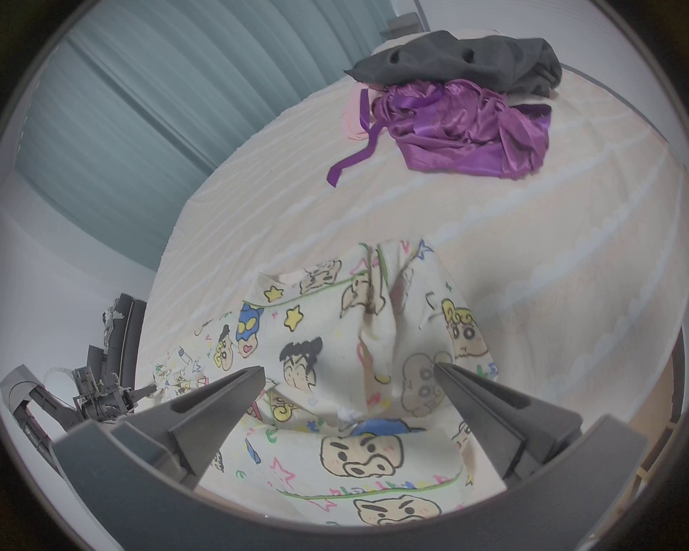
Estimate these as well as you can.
Input: How far off is the spot at (316, 276) from whoever took this picture? Measure in m. Answer in JSON.
Output: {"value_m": 0.179}
Input: How far does the camera sit from the spot at (406, 152)? Measure in m. Answer in JSON.
Output: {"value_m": 0.208}
Input: Please report how much more distance separates the camera from the spot at (186, 362) than from the spot at (436, 215). Measure in m. Answer in JSON.
Output: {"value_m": 0.079}
Input: Which one is more in the foreground, the spot at (491, 311) or the spot at (277, 409)? Answer in JSON.
Output: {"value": "spot at (491, 311)"}
Input: Measure the straight-line distance from the spot at (191, 320) to the spot at (277, 409). Measure in m. Answer in JSON.
Output: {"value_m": 0.287}
Input: Tell me how far into the scene the spot at (191, 320) sits, measured from the camera. Measure in m. Answer in JSON.
Output: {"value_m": 0.297}
Input: Roughly how far is the spot at (436, 215) from the spot at (406, 152) in the actual scene? Measure in m. Answer in JSON.
Output: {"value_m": 0.112}
